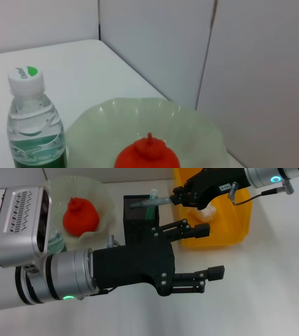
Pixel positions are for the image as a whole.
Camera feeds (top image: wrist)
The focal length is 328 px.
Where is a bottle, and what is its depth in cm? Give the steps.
Position in the image: (37, 146)
Edges: (9, 142), (64, 134)
Size in pixels = sqrt((64 - 9)**2 + (142 - 134)**2) = 56 px
True size ~ 5.8 cm
Depth = focal length * true size / size in pixels = 328 * 5.8 / 56 = 34.0 cm
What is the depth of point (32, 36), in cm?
76.7
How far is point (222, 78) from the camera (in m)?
0.477
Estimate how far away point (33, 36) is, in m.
0.768
